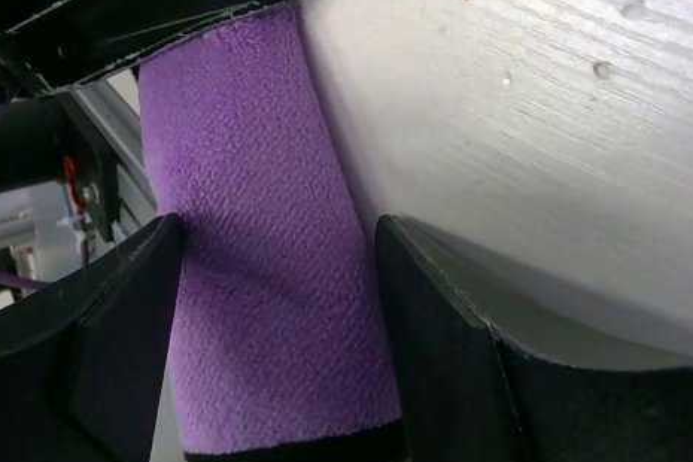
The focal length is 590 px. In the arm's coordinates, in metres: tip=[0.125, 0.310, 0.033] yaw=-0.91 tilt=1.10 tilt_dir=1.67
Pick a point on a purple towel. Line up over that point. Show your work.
Purple towel: pixel (282, 374)
Spot straight below the gripper: (277, 230)
Gap right in the image ≈ 0.022 m
Gap up in the image ≈ -0.024 m
Image right, in the arm's axes = (cos(yaw), sin(yaw)) = (cos(-0.91), sin(-0.91)) = (0.614, -0.790)
Image up, in the arm's axes = (-sin(yaw), cos(yaw)) = (0.790, 0.614)
Move = gap right × image right + gap up × image up = 0.022 × (0.614, -0.790) + (-0.024) × (0.790, 0.614) = (-0.005, -0.032) m
New position = tip + move = (0.125, 0.310) + (-0.005, -0.032) = (0.120, 0.278) m
Distance to move = √((-0.005)² + (-0.032)²) = 0.032 m
Lined up already (within 0.02 m)? 0.032 ≥ 0.02, so no
